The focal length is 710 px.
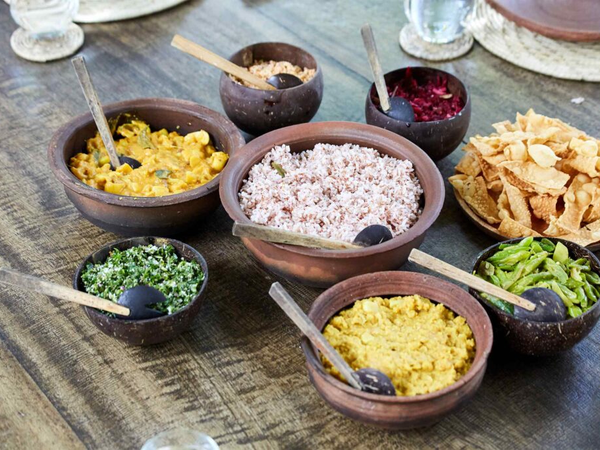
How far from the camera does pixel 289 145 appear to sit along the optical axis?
2612mm

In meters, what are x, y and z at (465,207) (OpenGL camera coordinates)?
(0.62, 0.07, -2.67)

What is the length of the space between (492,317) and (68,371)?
4.18 ft

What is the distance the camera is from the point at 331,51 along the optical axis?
3749 mm

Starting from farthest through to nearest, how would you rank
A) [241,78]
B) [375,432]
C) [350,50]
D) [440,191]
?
[350,50] > [241,78] > [440,191] > [375,432]

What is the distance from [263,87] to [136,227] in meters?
0.83

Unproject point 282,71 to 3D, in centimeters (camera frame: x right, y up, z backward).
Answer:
(-8, 67, -312)

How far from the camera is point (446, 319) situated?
207 centimetres

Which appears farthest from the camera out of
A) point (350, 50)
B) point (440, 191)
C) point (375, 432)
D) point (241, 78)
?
point (350, 50)

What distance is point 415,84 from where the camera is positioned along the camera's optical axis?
119 inches

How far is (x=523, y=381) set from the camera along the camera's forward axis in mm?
2116

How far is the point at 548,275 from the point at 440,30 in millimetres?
1956

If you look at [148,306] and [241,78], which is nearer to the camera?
[148,306]

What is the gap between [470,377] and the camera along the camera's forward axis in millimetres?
1824

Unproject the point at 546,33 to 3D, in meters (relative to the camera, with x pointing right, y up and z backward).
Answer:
(1.22, 0.95, -3.52)

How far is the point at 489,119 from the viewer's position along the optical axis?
10.7 ft

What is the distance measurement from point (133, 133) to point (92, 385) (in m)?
1.10

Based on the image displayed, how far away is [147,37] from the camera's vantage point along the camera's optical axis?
3899 mm

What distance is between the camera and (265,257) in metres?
2.31

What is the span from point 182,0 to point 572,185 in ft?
8.42

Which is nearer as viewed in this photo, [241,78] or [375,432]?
[375,432]

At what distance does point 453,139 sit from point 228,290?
1059mm

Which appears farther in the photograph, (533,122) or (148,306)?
(533,122)
